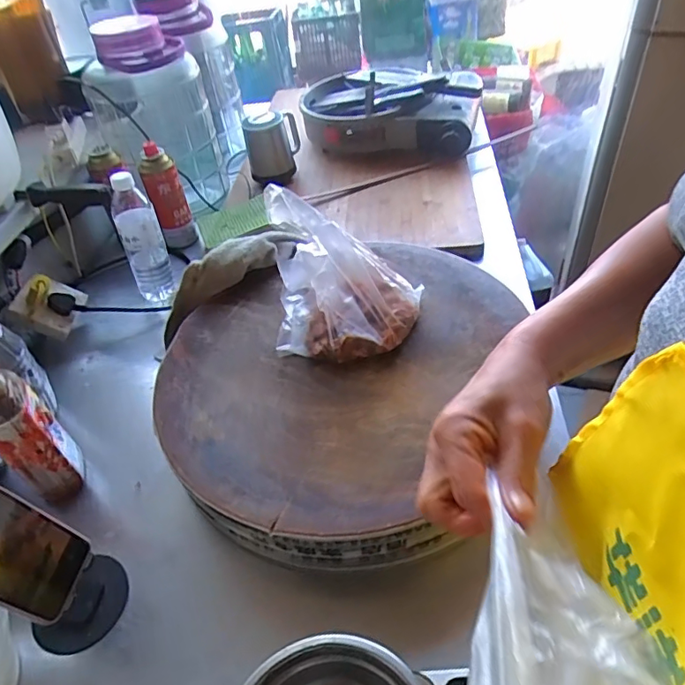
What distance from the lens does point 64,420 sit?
2.368 feet

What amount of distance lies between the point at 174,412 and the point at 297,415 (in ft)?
0.46

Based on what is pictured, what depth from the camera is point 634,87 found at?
1.26m

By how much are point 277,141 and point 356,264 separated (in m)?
0.57

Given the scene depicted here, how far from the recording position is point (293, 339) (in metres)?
0.64

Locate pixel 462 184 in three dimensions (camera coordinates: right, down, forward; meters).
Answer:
(0.237, -0.310, 1.024)

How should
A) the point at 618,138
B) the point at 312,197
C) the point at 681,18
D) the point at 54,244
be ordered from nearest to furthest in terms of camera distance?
the point at 54,244
the point at 312,197
the point at 681,18
the point at 618,138

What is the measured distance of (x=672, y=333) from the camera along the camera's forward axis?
0.24 meters

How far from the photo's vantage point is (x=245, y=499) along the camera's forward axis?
50.0 centimetres

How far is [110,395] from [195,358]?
0.19m

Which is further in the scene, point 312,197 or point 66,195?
point 312,197

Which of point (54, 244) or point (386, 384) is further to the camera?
point (54, 244)

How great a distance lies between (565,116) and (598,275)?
6.940 ft

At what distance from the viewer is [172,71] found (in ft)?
3.04

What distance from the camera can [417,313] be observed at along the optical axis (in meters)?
0.66

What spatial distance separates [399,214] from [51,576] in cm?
77.2

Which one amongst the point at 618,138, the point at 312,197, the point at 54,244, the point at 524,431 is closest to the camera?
the point at 524,431

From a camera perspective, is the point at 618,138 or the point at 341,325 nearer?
the point at 341,325

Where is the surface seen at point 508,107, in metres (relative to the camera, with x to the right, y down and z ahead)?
(0.549, -0.780, 1.724)

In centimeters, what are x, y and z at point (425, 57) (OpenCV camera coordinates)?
(33.1, -114.2, 208.5)

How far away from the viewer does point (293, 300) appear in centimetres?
67.6

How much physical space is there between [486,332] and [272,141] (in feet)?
2.20

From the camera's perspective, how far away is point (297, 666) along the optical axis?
0.41 m
